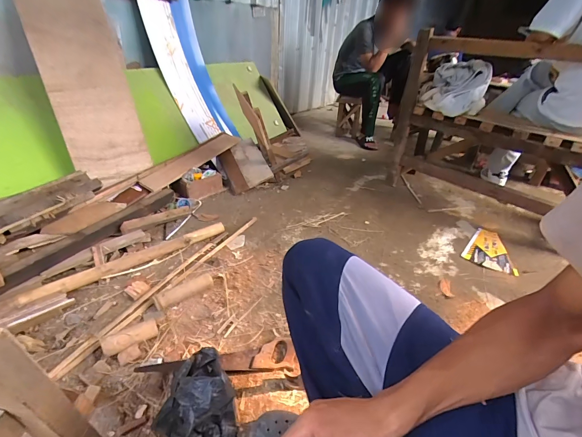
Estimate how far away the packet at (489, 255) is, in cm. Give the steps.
Edges: (460, 254), (519, 274)
Real size ~ 27.8 cm
Apparent size = sqrt((519 - 460)**2 + (274 - 254)**2) = 62 px
Focal length ~ 310 px
Depth = focal length * real size / apparent size = 310 * 27.8 / 62 = 139.0 cm
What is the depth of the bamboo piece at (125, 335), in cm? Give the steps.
Edges: (101, 350), (157, 325)
Real size ~ 16.9 cm
Apparent size = sqrt((157 - 101)**2 + (350 - 325)**2) = 61 px
Depth = focal length * real size / apparent size = 310 * 16.9 / 61 = 85.9 cm
